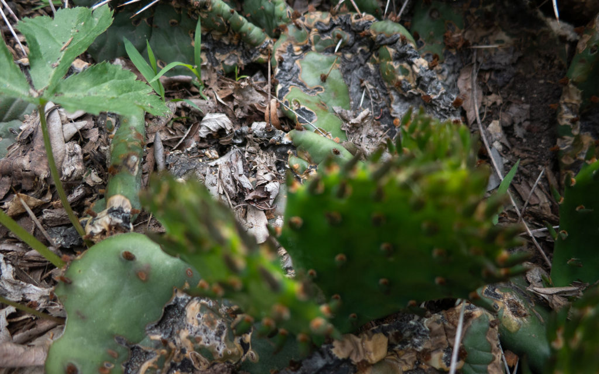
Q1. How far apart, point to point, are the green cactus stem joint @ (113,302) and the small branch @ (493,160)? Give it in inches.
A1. 10.6

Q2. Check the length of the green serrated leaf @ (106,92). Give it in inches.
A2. 2.1

